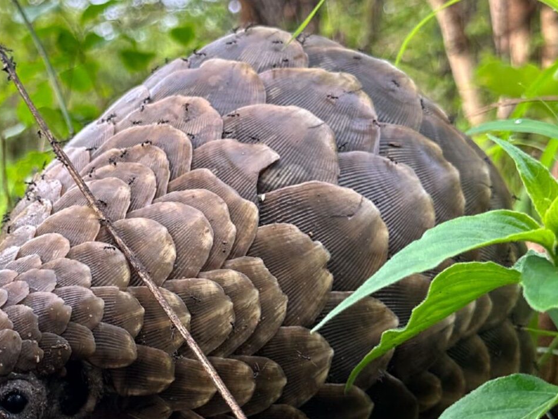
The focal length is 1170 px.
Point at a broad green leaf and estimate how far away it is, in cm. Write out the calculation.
Pixel: (448, 247)
Edges: (313, 327), (531, 217)
Apparent size = √((531 - 313)² + (327 - 217)²) = 244 px
Physical size ≈ 9.0 cm
Depth = focal length · physical size / apparent size = 1170 · 9.0 / 244 = 43.2 cm
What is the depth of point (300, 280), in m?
0.535
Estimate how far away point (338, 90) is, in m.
0.590
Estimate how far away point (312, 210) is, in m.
0.545
